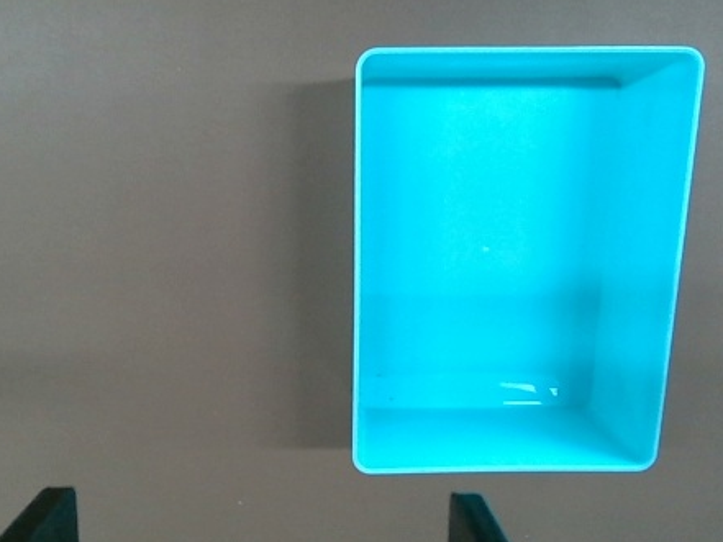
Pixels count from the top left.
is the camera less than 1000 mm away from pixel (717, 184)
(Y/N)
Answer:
Y.
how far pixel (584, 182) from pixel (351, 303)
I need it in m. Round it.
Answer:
About 0.23 m.
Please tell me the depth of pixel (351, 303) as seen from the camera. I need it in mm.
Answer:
About 579 mm.
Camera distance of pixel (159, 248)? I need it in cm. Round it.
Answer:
About 56 cm.
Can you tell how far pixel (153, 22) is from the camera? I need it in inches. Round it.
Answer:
About 20 in.
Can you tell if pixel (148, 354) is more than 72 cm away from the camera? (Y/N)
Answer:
N.
